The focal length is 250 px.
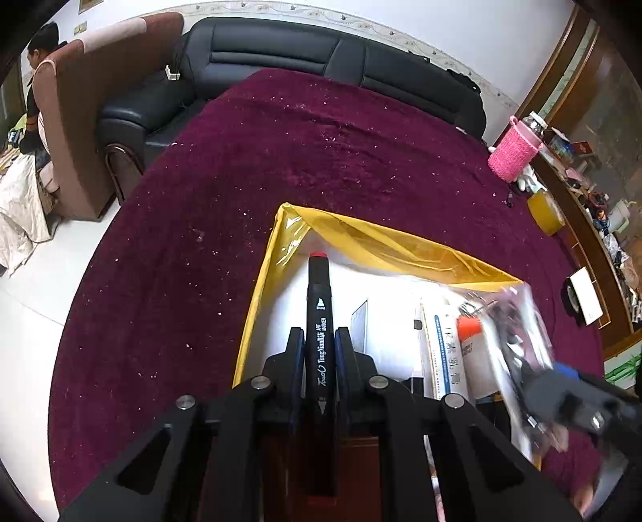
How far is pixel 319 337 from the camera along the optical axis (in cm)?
12.1

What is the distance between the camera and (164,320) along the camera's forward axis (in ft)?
0.410

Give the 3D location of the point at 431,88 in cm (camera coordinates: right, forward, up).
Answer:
(64.2, 102.4, 104.1)

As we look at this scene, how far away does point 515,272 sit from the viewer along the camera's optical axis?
25.7cm

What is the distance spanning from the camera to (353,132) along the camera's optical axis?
0.304m

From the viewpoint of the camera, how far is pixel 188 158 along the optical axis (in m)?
0.194

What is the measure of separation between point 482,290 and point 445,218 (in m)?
0.112

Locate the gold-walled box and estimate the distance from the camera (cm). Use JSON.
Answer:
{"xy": [385, 241], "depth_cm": 15.8}

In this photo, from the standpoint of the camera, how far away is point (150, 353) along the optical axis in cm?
11.2

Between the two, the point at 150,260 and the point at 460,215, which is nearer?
the point at 150,260

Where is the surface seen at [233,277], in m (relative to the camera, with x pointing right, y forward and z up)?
(-0.056, 0.154, -0.004)

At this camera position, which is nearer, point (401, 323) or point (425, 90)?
point (401, 323)

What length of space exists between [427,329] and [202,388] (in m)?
0.143

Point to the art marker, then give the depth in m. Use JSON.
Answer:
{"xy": [320, 321], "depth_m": 0.128}

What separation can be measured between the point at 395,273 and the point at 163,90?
1.243m

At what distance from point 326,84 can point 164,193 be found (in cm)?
41.9

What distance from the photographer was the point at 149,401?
0.098 m

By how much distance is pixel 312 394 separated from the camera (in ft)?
0.329
